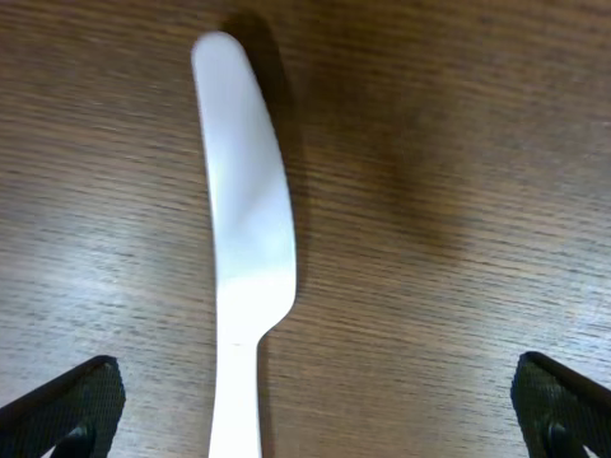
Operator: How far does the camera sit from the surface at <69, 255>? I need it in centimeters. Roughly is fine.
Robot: 12
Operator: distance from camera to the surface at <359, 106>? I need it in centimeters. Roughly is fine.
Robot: 9
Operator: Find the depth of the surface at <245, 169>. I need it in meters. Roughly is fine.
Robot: 0.10
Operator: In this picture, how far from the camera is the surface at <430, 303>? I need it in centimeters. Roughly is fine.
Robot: 11
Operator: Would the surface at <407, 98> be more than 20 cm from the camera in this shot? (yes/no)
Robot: No.
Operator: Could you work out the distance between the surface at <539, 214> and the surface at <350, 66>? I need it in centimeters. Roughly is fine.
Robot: 6
